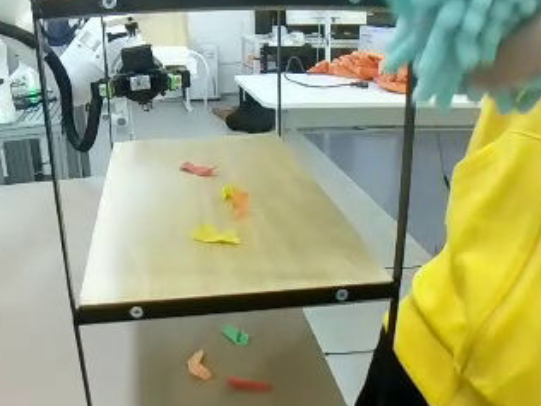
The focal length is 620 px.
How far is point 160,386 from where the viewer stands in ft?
1.77

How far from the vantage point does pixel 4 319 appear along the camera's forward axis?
2.267 feet

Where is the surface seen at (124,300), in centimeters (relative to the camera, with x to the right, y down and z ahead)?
(-9.2, 6.1, 38.1)

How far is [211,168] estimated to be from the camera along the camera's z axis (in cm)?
61.3

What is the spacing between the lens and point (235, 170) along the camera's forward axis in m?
0.61

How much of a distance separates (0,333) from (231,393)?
1.011 feet

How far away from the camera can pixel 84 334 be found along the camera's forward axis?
637mm

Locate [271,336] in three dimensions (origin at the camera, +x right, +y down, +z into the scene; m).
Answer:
(0.002, 0.131, 0.604)

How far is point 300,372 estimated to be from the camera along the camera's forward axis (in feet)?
1.78

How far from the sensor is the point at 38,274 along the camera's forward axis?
2.625 ft

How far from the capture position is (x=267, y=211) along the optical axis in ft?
1.65

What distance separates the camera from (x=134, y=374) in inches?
22.06

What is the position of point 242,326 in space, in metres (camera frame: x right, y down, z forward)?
(-0.028, 0.125, 0.628)
